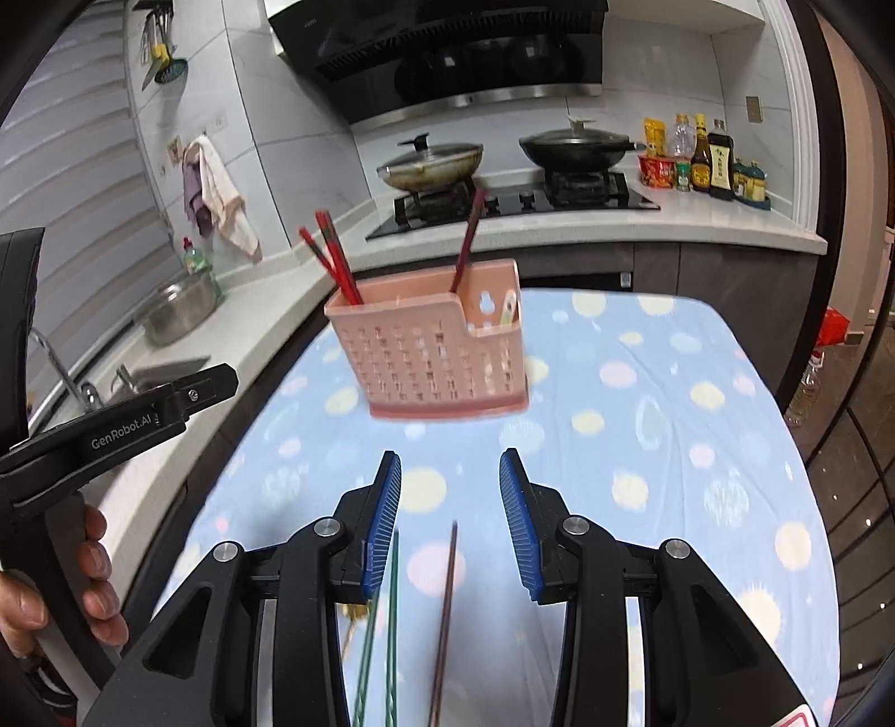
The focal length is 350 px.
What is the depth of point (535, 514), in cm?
8.6
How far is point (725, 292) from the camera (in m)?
0.64
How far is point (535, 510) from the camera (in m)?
0.09
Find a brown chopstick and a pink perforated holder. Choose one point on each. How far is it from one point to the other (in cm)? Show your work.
Brown chopstick: at (452, 556), depth ≈ 25.4 cm
Pink perforated holder: at (424, 352), depth ≈ 33.0 cm
Gap across the image ≈ 17.1 cm
Depth gap = 33.0 − 25.4 = 7.6 cm
Straight-line distance = √(gap across the image² + depth gap²) = √(17.1² + 7.6²) = 18.7 cm
